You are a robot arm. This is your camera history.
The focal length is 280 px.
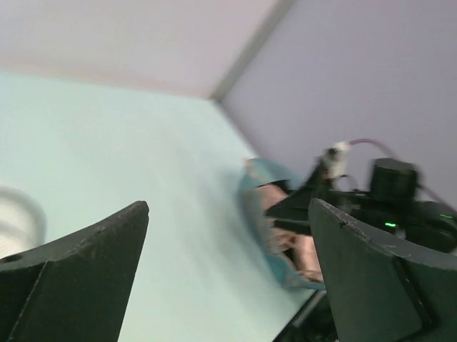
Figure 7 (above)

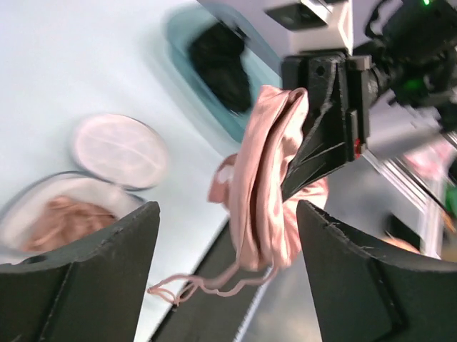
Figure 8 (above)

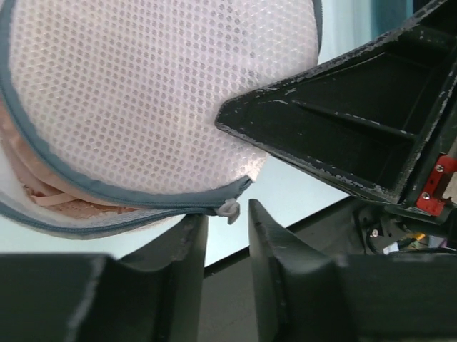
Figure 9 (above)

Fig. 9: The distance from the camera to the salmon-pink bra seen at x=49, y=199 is 0.123 meters.
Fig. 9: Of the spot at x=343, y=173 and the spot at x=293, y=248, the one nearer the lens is the spot at x=293, y=248.
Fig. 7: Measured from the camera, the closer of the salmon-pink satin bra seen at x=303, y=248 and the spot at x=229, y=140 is the salmon-pink satin bra seen at x=303, y=248.
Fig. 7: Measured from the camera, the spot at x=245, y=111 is 1.020 meters away.
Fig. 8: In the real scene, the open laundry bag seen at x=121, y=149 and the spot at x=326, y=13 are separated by 0.390 meters, point to point.
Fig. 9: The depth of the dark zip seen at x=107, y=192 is 0.116 meters.
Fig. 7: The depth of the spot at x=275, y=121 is 0.954 meters.
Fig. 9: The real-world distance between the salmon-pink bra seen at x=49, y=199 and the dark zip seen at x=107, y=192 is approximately 0.030 meters.
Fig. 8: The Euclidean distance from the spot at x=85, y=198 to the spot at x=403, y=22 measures 0.435 meters.
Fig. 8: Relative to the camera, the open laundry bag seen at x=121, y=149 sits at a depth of 0.489 meters.
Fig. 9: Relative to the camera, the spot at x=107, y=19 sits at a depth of 0.118 meters.
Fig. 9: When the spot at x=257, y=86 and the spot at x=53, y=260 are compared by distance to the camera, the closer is the spot at x=53, y=260.
